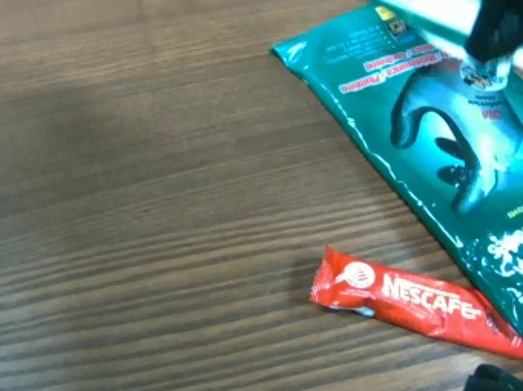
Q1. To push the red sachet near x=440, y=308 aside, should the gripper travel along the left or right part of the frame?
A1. right

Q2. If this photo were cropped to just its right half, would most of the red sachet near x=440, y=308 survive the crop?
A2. yes

